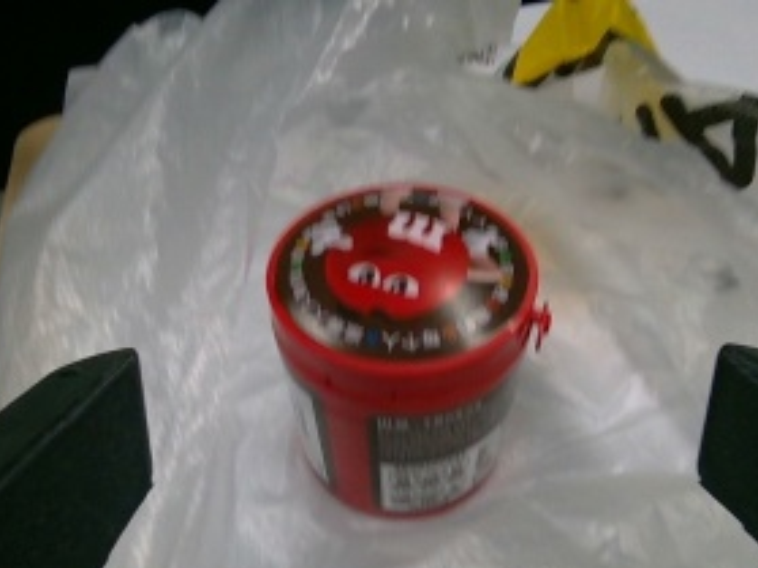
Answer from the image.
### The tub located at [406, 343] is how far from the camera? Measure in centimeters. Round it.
The depth is 13 centimeters.

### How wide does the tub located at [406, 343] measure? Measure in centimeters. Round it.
6 centimeters wide.

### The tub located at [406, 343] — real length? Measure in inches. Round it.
It measures roughly 4 inches.

